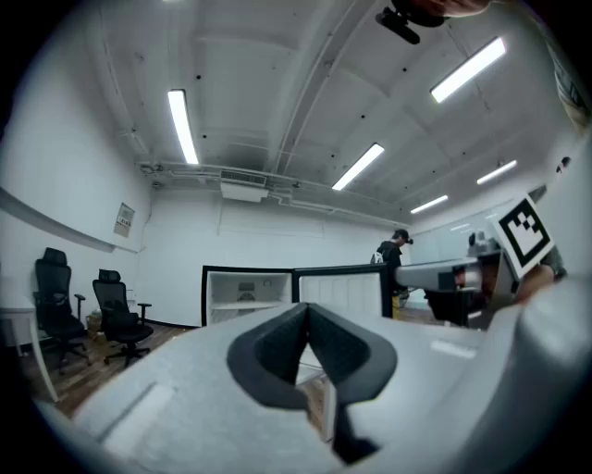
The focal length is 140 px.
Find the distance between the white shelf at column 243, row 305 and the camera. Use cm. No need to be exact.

Roughly 70 cm

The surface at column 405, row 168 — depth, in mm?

Roughly 2826 mm

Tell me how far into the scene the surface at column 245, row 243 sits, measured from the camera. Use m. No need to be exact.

Roughly 3.00 m

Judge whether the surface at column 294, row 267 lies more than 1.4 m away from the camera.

Yes

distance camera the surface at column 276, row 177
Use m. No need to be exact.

Roughly 2.97 m

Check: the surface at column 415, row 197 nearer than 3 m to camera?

No

